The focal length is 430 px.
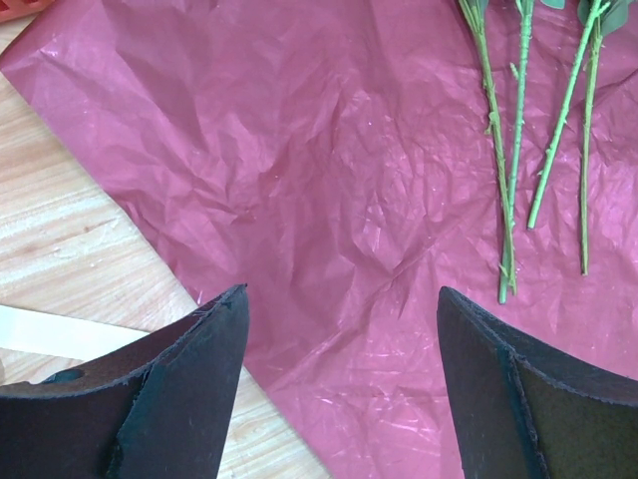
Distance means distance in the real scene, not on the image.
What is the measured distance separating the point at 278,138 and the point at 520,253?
20.7 cm

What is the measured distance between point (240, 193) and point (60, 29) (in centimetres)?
14.0

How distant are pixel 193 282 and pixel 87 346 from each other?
0.079 meters

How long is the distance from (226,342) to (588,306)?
322 mm

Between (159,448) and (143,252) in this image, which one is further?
(143,252)

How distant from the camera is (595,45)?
33.6cm

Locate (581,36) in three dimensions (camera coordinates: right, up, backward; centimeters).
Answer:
(20.9, 16.2, -32.9)

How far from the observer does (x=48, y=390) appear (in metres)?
0.065

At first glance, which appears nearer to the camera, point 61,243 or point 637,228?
point 61,243

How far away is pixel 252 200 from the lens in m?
0.312

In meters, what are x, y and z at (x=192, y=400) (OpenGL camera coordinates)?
(-0.027, -0.035, -0.094)

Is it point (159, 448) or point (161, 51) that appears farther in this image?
point (161, 51)

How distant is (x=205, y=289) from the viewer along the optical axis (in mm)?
304

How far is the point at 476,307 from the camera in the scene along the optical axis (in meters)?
0.120

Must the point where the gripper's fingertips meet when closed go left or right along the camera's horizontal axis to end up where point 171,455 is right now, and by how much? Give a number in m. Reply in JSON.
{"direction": "left", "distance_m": 0.036}

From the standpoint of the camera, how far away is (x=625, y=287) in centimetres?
33.4

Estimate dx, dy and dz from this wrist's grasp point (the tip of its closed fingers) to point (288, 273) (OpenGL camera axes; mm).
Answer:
(-29, -6, -161)

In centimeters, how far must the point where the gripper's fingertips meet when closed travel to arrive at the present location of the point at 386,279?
17.2

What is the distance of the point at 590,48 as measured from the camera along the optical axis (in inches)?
13.42

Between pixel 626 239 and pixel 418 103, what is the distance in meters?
0.206

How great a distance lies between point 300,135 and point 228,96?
0.185 feet

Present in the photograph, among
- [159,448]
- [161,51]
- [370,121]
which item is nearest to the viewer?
[159,448]

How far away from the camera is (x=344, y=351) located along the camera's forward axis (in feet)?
1.002

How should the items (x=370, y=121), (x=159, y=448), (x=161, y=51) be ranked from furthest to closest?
(x=370, y=121) → (x=161, y=51) → (x=159, y=448)

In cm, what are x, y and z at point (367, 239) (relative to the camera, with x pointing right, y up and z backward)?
(3.6, 0.0, -31.7)

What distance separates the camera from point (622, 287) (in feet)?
1.095

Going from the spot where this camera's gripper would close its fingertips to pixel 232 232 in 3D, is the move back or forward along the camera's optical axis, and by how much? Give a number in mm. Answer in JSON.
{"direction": "forward", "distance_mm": 160}
